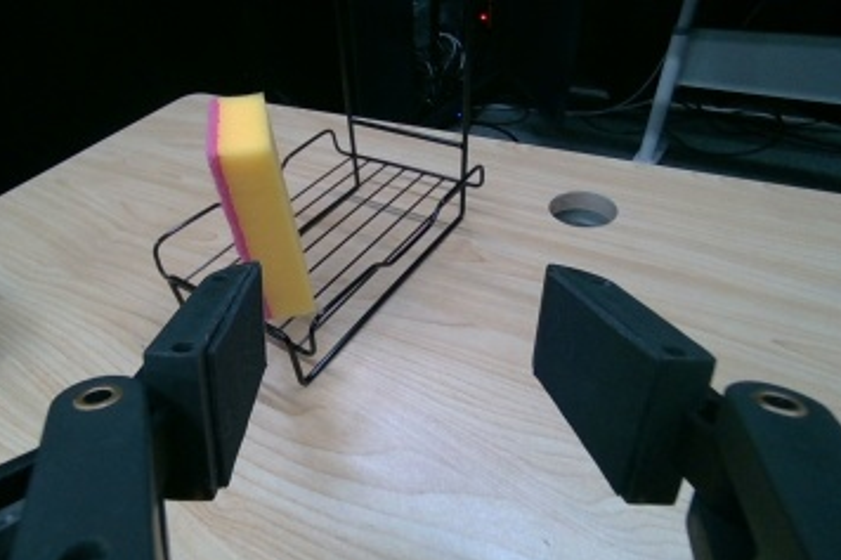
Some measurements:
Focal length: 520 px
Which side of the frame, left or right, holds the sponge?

Left.

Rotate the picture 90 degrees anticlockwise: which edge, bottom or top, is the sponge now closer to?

Bottom.

